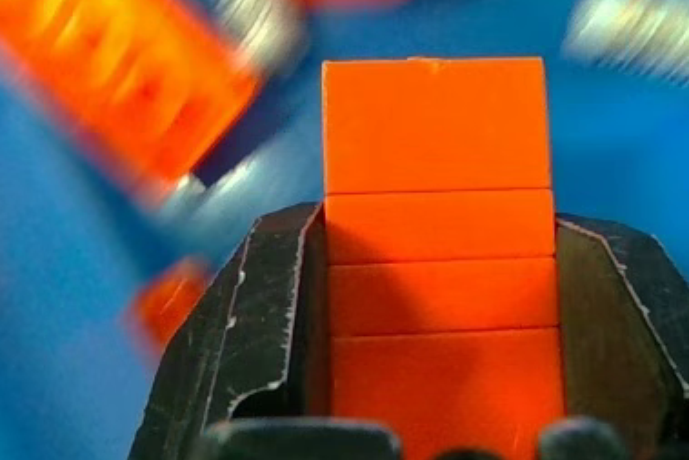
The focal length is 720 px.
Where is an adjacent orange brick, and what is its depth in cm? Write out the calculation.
Location: (415, 124)
Edges: (325, 129), (546, 121)
Size in the image = sqrt((546 - 325)^2 + (129 - 121)^2) = 221 px
Physical size ≈ 3.3 cm
Distance from the camera = focal length * physical size / size in the image = 720 * 3.3 / 221 = 10.8 cm
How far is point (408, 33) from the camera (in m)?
0.134
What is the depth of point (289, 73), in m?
0.139
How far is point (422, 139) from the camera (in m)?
0.104
